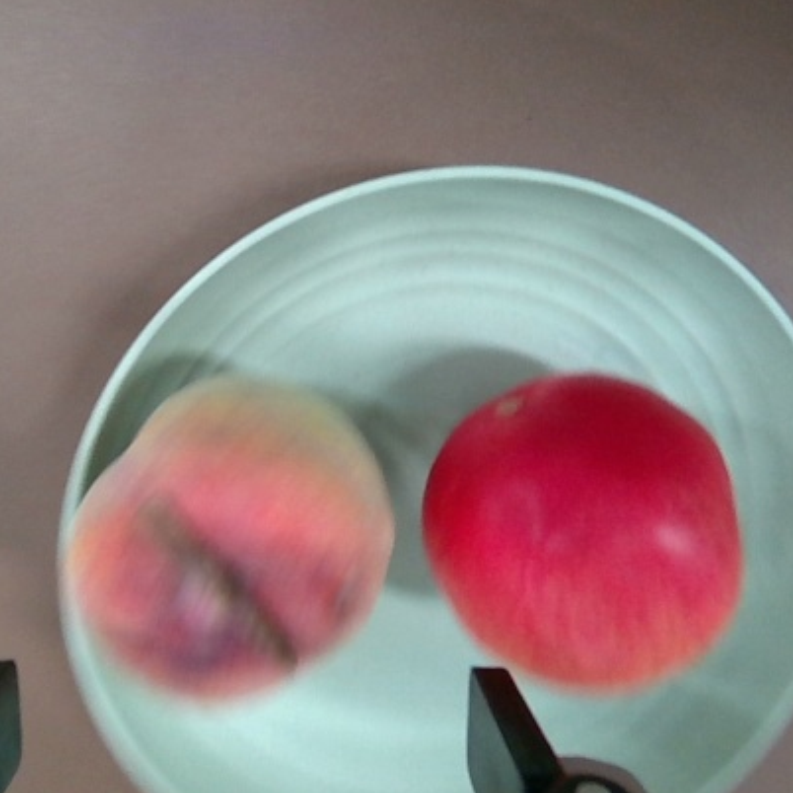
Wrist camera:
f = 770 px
Find the distance between the green plate at (612, 255) and the camera. Give it in centimeters. Number only.
22.0

Alignment to the green plate at (612, 255), two components please: lateral and vertical. Give it in centimeters.
10.1 to the right / 9.6 up

